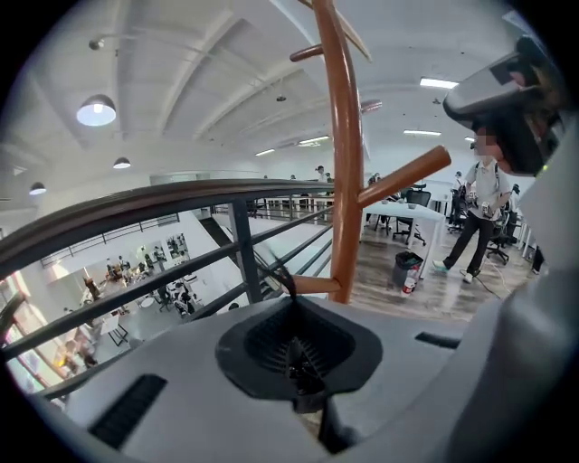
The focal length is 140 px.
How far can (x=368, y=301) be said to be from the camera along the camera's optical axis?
115.9 centimetres

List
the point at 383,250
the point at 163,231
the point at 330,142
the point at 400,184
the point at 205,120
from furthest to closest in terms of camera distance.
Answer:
the point at 330,142 > the point at 163,231 > the point at 205,120 > the point at 383,250 > the point at 400,184

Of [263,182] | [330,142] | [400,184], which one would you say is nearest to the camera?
[400,184]

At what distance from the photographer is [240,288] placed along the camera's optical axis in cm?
53.1

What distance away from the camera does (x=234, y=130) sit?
4263mm

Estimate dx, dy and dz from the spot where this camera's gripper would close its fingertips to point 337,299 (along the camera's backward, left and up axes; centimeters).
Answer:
(-6.0, -5.7, -4.2)

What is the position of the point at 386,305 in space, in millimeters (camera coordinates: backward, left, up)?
(-1061, -924, -724)

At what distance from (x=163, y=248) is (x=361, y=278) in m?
6.279

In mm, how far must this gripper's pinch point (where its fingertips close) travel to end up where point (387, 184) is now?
127

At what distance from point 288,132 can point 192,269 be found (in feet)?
19.314

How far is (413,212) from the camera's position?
118.3 centimetres

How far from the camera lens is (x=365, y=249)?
7.164 ft

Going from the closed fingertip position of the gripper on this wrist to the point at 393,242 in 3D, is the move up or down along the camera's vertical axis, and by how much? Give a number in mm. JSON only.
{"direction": "down", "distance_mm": 189}

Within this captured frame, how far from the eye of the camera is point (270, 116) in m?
3.620

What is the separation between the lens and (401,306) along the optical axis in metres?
1.002

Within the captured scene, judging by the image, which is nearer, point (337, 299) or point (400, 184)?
point (400, 184)

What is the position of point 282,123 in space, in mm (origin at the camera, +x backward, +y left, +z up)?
(-4086, 283, 3765)

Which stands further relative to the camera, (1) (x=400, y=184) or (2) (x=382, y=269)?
(2) (x=382, y=269)

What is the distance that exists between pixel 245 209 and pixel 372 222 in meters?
4.003

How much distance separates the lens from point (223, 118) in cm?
344.0

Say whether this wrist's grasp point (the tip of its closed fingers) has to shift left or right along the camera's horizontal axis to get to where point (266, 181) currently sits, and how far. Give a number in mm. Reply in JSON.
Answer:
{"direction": "left", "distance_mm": 110}

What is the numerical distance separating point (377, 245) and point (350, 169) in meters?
2.641

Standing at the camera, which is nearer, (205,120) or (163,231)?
(205,120)

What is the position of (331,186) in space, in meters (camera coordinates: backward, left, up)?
(-1.177, -0.369, 0.394)

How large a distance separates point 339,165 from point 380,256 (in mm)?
2256

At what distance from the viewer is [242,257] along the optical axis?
50.5 centimetres

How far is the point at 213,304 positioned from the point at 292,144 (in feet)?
20.402
